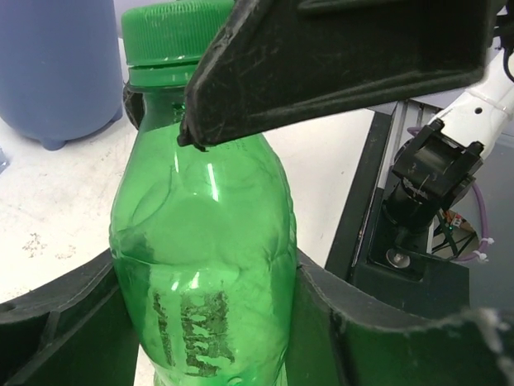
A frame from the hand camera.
In camera coordinates, the green cap located at (169, 29) has a depth of 3.3 inches.
The distance separating the green bottle located at (203, 219) from the fingertips is 2.1 inches.
I need to move sideways to line up with the green cap located at (169, 29), and the move is 0.3 inches left.
